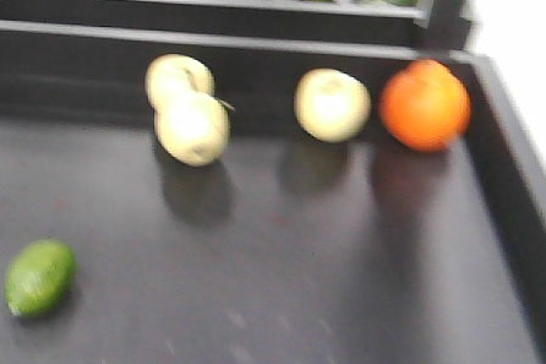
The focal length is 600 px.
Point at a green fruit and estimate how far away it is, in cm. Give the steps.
Pixel: (41, 277)
Opposite edges: (19, 317), (58, 240)
Span in the image = √((58 - 19)² + (317 - 240)²) = 86 px
Actual span ≈ 8.2 cm
Depth = focal length · actual span / span in the image = 600 · 8.2 / 86 = 57.2 cm
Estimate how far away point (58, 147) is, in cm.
76.8
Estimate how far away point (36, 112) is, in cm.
82.6
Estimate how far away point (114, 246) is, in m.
0.642
